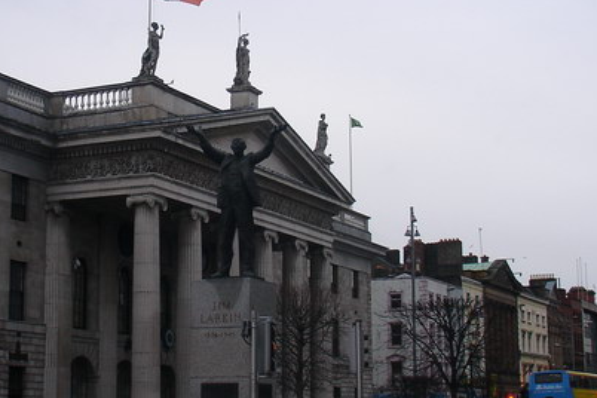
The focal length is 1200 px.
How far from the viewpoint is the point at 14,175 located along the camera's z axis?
166ft

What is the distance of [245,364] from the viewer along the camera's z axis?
2306 cm

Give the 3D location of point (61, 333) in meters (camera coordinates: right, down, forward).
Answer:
(-10.13, 5.78, 50.96)

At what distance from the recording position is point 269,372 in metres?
22.2

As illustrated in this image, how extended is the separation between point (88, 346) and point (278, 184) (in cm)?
1306

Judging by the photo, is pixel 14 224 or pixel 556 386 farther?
pixel 556 386

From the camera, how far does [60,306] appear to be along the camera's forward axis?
51222 millimetres

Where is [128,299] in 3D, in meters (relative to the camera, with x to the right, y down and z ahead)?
(-8.18, 4.85, 57.62)

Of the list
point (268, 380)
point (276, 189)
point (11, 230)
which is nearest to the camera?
point (268, 380)

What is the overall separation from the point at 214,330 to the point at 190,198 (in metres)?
30.1

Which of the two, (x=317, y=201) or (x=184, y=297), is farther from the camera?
(x=317, y=201)

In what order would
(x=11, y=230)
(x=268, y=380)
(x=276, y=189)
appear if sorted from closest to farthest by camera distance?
1. (x=268, y=380)
2. (x=11, y=230)
3. (x=276, y=189)

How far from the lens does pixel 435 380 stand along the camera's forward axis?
70.1 meters

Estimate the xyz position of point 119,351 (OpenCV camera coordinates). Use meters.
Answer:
(-8.28, 7.07, 55.42)

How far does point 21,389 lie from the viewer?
4933 centimetres

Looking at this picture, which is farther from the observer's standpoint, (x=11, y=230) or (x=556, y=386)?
(x=556, y=386)

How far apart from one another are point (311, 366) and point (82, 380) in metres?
10.5

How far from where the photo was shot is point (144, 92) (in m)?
51.8

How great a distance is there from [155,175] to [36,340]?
28.4ft

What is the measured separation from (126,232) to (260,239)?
21.7 feet

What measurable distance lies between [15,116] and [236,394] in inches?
1185

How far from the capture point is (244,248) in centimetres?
2431

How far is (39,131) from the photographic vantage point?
51030 mm
